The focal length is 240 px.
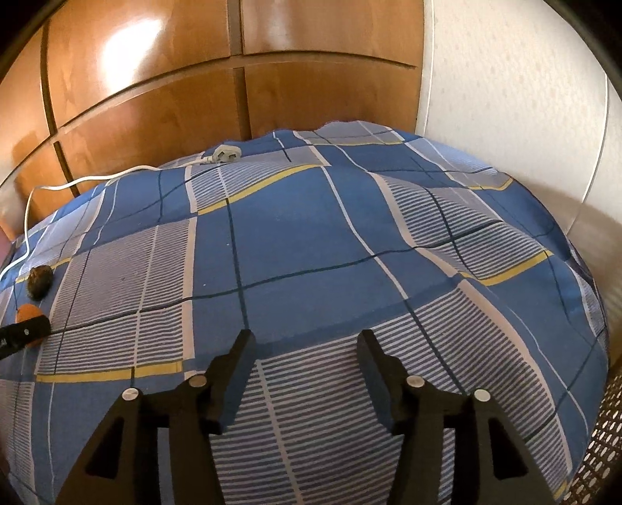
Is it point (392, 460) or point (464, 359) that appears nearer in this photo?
point (392, 460)

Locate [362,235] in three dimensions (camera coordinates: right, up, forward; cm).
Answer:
(4.5, 2.8, 18.4)

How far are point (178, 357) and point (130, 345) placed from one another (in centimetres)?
4.1

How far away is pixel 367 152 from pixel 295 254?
0.781 ft

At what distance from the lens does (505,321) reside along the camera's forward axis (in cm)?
10.1

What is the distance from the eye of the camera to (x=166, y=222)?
20.9 centimetres

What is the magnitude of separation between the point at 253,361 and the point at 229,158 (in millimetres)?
270

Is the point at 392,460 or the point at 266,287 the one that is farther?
the point at 266,287

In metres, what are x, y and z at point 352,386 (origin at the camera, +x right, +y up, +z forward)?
(0.023, -0.056, 0.105)

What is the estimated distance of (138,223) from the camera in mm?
212

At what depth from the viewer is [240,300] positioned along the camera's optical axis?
0.14 meters

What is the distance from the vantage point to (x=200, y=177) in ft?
0.73

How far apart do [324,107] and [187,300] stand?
0.42 metres

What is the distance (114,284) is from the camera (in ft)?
0.51

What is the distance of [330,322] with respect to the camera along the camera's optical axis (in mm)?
132

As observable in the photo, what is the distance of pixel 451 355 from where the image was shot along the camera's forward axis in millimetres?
109

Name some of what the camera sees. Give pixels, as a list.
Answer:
- dark fruit (40,277)

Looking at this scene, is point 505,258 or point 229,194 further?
point 229,194
